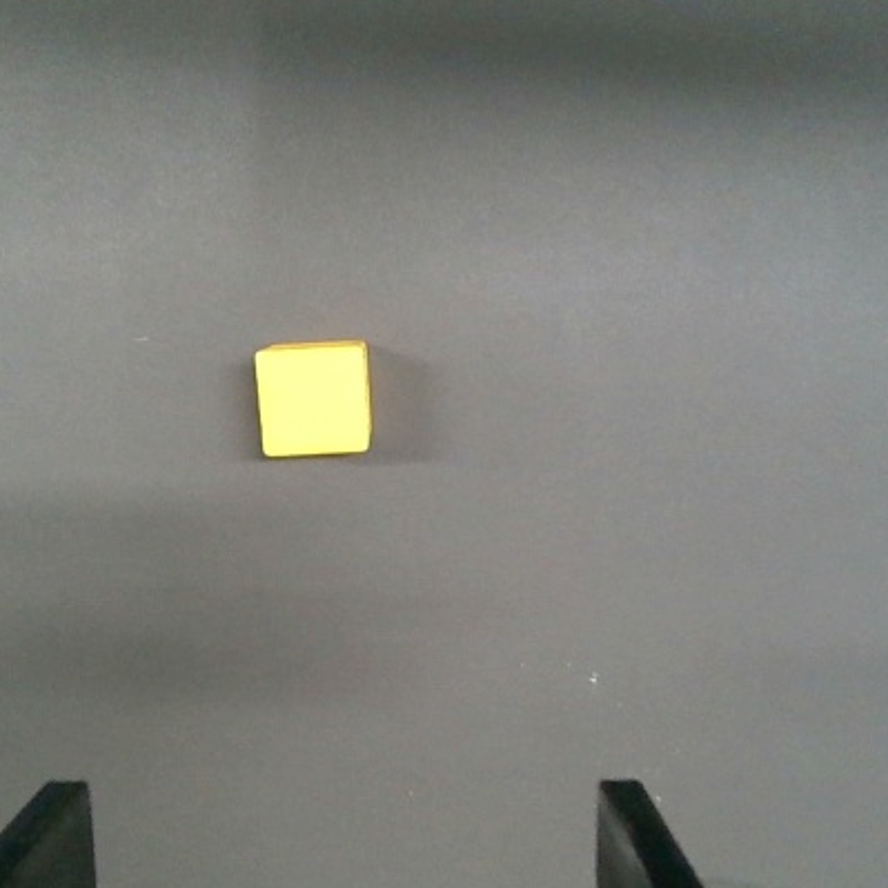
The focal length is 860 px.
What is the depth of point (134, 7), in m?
0.414
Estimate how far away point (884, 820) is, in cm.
51.1
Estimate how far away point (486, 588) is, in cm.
47.9
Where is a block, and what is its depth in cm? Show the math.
Pixel: (312, 386)
Edges: (310, 344), (317, 455)
Apparent size = √((317 − 310)² + (455 − 344)²) = 111 px
Physical size ≈ 5.2 cm
Depth = focal length × physical size / apparent size = 860 × 5.2 / 111 = 40.3 cm
